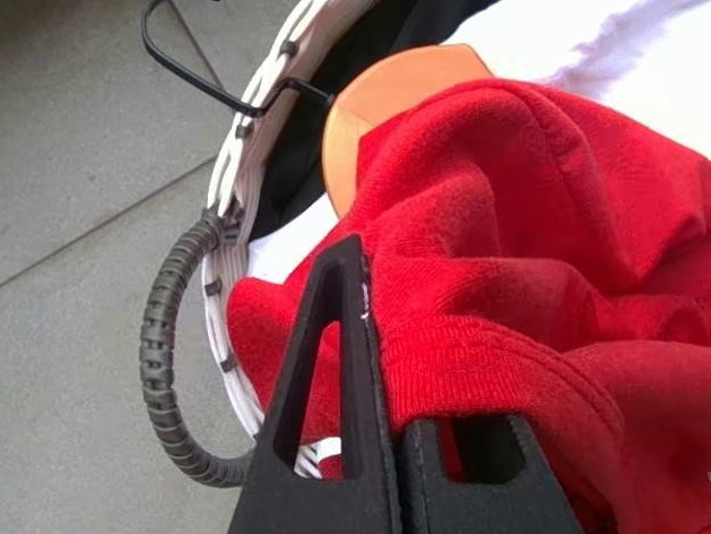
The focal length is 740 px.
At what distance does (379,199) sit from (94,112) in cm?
53.3

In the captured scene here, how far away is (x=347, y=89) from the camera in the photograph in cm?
34.3

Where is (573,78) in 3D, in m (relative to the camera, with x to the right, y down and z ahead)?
(0.098, -0.086, 0.344)

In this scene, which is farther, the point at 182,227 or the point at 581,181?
the point at 182,227

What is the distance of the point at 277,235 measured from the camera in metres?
0.377

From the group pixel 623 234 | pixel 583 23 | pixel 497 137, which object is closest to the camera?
pixel 497 137

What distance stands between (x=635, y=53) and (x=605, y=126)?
126 millimetres

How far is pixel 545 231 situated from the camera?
0.218 meters

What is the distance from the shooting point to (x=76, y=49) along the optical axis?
2.056ft

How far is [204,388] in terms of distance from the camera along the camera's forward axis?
0.669 metres

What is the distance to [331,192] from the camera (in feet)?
1.127

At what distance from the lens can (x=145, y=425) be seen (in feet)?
2.228

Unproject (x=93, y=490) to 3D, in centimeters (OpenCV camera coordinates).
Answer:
(-25.0, 21.2, 67.6)

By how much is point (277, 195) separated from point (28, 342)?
386 mm

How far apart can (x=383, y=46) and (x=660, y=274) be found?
193mm

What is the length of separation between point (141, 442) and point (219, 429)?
0.078m

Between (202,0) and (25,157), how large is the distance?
0.679ft

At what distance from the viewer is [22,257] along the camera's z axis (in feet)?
2.100

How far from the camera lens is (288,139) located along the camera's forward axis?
37.1 centimetres

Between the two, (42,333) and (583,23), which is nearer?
(583,23)

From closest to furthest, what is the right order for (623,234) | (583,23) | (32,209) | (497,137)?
(497,137)
(623,234)
(583,23)
(32,209)

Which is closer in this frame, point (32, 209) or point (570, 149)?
point (570, 149)

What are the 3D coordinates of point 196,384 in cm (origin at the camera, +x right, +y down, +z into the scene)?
(-14.8, 10.8, 66.8)
